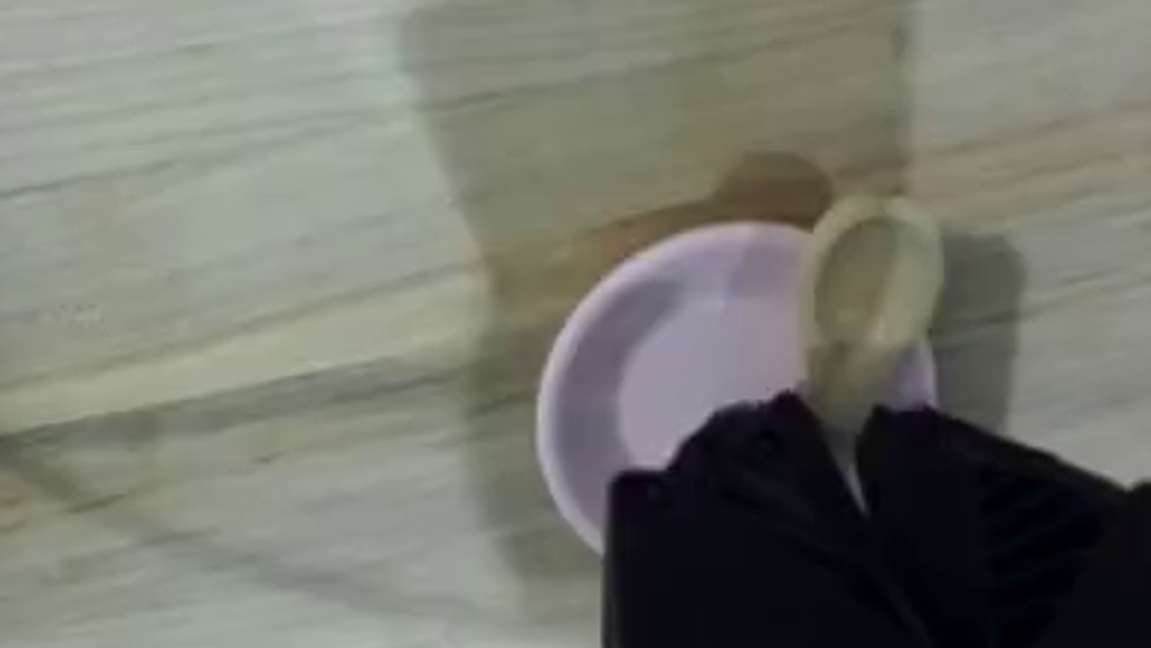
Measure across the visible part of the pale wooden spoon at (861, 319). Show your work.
Actual size ≈ 2.5 cm
Edge pixels: (802, 318), (932, 321)
Size in pixels = sqrt((932 - 802)^2 + (321 - 318)^2) = 130 px
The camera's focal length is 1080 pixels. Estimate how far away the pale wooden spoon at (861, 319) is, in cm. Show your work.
Distance = focal length * actual size / size in pixels = 1080 * 2.5 / 130 = 20.8 cm
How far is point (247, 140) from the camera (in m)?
0.197
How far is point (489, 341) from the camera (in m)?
0.215
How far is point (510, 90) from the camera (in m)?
0.197
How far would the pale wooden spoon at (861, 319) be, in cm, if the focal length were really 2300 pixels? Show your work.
Distance = focal length * actual size / size in pixels = 2300 * 2.5 / 130 = 44.2 cm
